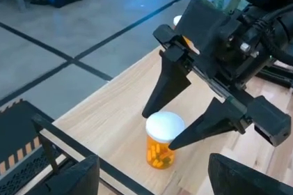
the orange bottle near (x=161, y=140) depth along approach from the jaw tips: 13.5 centimetres.
the orange bottle near (x=161, y=140) side-to-side offset from the jaws: Right by 2.1 centimetres.
